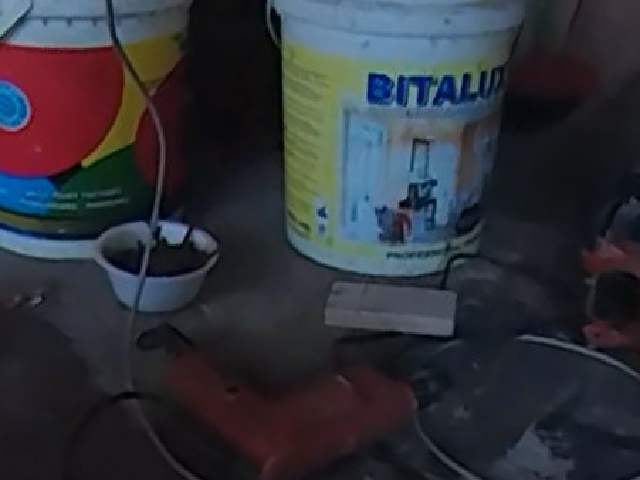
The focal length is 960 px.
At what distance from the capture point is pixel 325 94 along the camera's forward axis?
3.573 ft

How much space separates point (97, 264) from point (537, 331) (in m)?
0.520

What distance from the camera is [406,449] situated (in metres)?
0.905

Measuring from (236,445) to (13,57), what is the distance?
0.505m

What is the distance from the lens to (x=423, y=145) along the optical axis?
3.615 feet

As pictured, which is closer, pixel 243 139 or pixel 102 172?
pixel 102 172

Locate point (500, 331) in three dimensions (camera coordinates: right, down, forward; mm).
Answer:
(210, 106, 1113)

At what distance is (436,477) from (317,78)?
46.7cm

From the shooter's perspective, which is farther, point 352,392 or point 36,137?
point 36,137

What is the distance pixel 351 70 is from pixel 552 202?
72.5 cm

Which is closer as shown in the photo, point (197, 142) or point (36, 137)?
point (36, 137)

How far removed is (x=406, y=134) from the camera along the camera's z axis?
3.602 feet

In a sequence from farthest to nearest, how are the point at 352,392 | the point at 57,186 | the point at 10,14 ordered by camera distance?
the point at 57,186 → the point at 10,14 → the point at 352,392

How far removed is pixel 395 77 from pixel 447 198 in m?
0.171

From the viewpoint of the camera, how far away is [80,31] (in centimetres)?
104.9

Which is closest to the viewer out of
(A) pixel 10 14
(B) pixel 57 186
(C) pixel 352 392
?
(C) pixel 352 392

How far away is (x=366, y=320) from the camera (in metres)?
1.071

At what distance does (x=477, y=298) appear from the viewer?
116.3 cm

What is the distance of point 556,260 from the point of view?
128.1 cm

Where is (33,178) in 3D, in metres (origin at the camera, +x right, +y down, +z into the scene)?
(-0.334, -0.072, 1.130)

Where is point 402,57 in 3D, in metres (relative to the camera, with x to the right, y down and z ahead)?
(0.090, -0.200, 1.045)

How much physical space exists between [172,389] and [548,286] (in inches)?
20.77

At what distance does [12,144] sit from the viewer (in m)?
1.117
